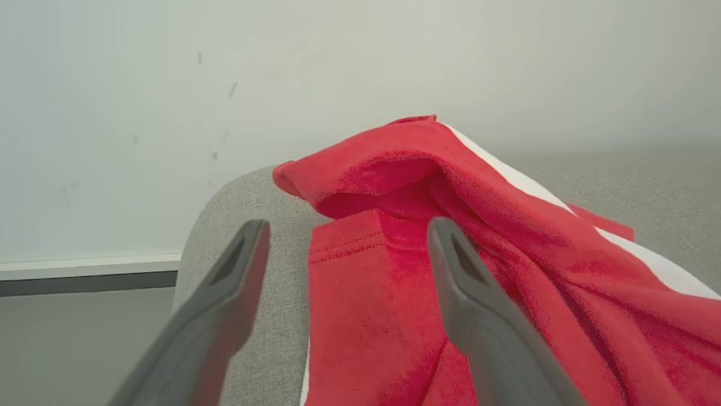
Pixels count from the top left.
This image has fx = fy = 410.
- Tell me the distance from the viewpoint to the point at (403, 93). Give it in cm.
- 49.3 cm
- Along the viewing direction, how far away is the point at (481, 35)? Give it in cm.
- 46.0 cm
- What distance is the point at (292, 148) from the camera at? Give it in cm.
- 52.3 cm
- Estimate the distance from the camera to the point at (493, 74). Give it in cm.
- 49.1 cm
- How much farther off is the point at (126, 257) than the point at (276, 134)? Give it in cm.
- 9.1 cm
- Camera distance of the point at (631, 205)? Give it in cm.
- 33.5 cm
